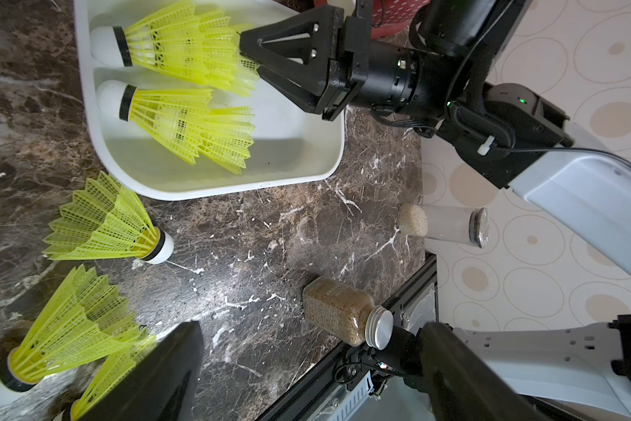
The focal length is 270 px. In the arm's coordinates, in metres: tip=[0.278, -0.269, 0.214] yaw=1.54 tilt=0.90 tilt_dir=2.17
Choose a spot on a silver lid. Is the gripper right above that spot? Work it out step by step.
Silver lid: at (378, 331)
Going straight down, the gripper lands at: (158, 251)
Gap right in the picture ~ 0.203 m
Gap up in the picture ~ -0.104 m
Picture right, in the arm's axes = (cos(yaw), sin(yaw)) = (cos(1.54), sin(1.54)) = (0.031, 1.000)
Picture up, in the arm's axes = (-sin(yaw), cos(yaw)) = (-1.000, 0.031)
Move = gap right * picture right + gap up * picture up = 0.203 * (0.031, 1.000) + (-0.104) * (-1.000, 0.031) = (0.110, 0.200) m
Goal = tip + move = (0.278, -0.269) + (0.110, 0.200) = (0.388, -0.069) m
Length of the move = sqrt(0.110**2 + 0.200**2) = 0.228 m
Lined up (within 0.02 m)? 0.228 >= 0.02, so no
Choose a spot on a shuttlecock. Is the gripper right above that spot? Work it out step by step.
Shuttlecock: at (83, 327)
Going straight down, the gripper lands at: (158, 251)
Gap right in the picture ~ -0.049 m
Gap up in the picture ~ -0.032 m
Picture right, in the arm's axes = (cos(yaw), sin(yaw)) = (cos(1.54), sin(1.54)) = (0.031, 1.000)
Picture up, in the arm's axes = (-sin(yaw), cos(yaw)) = (-1.000, 0.031)
Move = gap right * picture right + gap up * picture up = -0.049 * (0.031, 1.000) + (-0.032) * (-1.000, 0.031) = (0.030, -0.050) m
Goal = tip + move = (0.278, -0.269) + (0.030, -0.050) = (0.308, -0.319) m
Length of the move = sqrt(0.030**2 + (-0.050)**2) = 0.058 m
Lined up (within 0.02 m)? 0.058 >= 0.02, so no
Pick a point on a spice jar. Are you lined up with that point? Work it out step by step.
Spice jar: at (339, 308)
Going straight down, the gripper lands at: (158, 251)
Gap right in the picture ~ 0.189 m
Gap up in the picture ~ -0.089 m
Picture right, in the arm's axes = (cos(yaw), sin(yaw)) = (cos(1.54), sin(1.54)) = (0.031, 1.000)
Picture up, in the arm's axes = (-sin(yaw), cos(yaw)) = (-1.000, 0.031)
Move = gap right * picture right + gap up * picture up = 0.189 * (0.031, 1.000) + (-0.089) * (-1.000, 0.031) = (0.095, 0.186) m
Goal = tip + move = (0.278, -0.269) + (0.095, 0.186) = (0.373, -0.083) m
Length of the move = sqrt(0.095**2 + 0.186**2) = 0.209 m
Lined up (within 0.02 m)? 0.209 >= 0.02, so no
